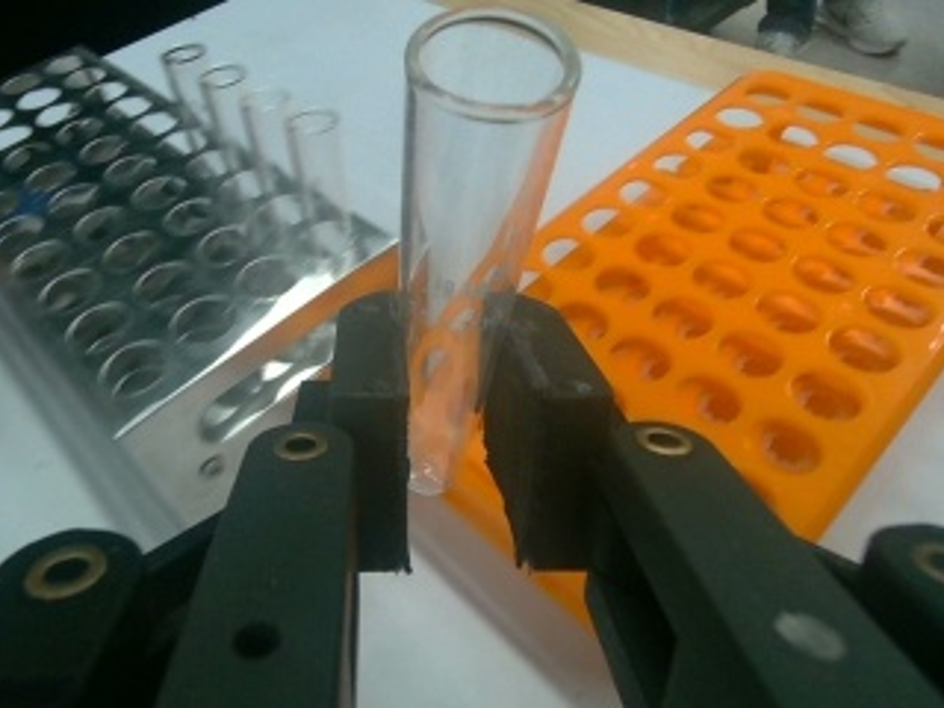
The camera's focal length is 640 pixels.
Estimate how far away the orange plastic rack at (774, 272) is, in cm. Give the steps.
Actual span ≈ 12.5 cm
Edges: (651, 149), (940, 368)
Apparent span = sqrt((940 - 651)^2 + (368 - 149)^2) = 363 px
Depth = focal length * actual span / apparent span = 640 * 12.5 / 363 = 22.0 cm
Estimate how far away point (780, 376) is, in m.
0.182
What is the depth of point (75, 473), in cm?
24.7
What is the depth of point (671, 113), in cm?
35.8
